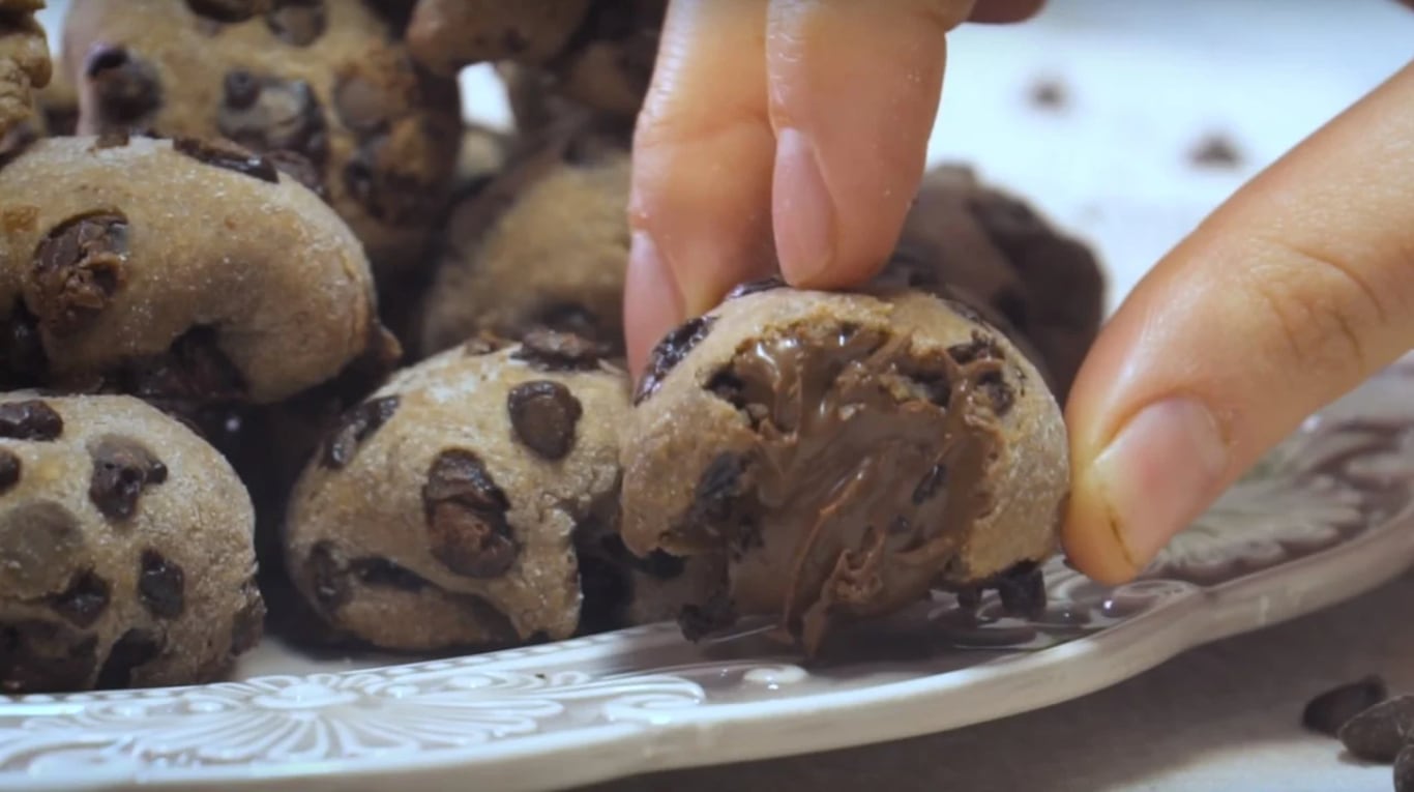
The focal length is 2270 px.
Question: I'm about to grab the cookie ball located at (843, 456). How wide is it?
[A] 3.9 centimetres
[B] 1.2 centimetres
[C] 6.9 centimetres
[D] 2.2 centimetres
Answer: A

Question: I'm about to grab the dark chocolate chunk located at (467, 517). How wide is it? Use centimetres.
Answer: 0.8 centimetres

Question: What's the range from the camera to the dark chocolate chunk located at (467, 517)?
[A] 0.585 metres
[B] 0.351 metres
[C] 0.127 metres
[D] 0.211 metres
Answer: D

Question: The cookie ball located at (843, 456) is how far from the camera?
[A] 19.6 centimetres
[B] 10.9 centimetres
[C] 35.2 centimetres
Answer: A

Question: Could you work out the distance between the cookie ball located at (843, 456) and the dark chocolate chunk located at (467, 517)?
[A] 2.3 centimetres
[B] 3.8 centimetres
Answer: B

